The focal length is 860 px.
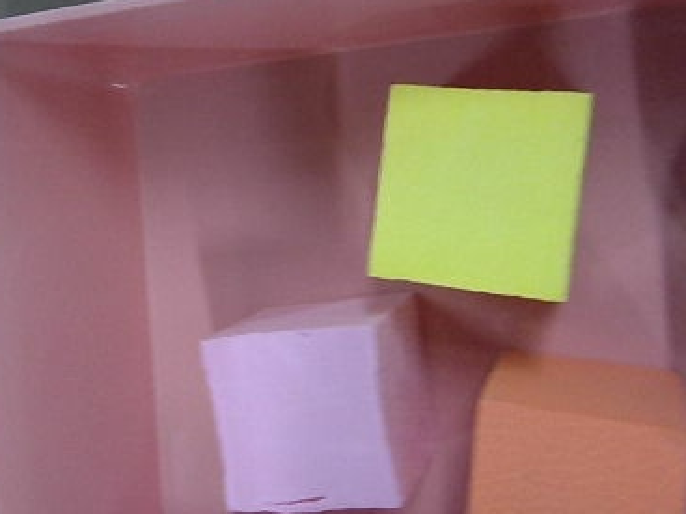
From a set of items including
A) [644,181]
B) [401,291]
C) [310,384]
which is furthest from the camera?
[401,291]

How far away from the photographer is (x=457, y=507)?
0.34 m

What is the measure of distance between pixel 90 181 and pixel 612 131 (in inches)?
7.77

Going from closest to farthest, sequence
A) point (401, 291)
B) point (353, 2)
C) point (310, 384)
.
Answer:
point (353, 2) → point (310, 384) → point (401, 291)

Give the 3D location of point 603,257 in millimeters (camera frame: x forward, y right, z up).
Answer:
(319, 93, 0)

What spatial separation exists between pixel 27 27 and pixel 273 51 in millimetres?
99

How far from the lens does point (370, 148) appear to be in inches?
13.25

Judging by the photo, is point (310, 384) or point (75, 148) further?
point (75, 148)

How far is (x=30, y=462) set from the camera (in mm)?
299

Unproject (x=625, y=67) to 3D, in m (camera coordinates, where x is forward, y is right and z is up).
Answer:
(0.307, 0.099, 0.067)

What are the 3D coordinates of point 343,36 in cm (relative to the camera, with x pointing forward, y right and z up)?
(31.3, 0.0, 8.1)

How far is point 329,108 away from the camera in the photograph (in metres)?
0.34

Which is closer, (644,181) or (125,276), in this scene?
(644,181)

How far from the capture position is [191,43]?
30.3cm

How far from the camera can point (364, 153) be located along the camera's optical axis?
33.8 cm

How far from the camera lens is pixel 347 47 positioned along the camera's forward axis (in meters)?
0.33

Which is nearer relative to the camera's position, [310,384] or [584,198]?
[310,384]

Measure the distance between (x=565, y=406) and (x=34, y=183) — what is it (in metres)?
0.20

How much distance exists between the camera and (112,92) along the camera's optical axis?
0.35m

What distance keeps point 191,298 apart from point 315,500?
11.2 cm

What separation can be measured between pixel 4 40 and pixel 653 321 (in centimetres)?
24.4

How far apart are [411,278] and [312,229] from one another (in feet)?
0.27

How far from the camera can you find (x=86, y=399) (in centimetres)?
32.9
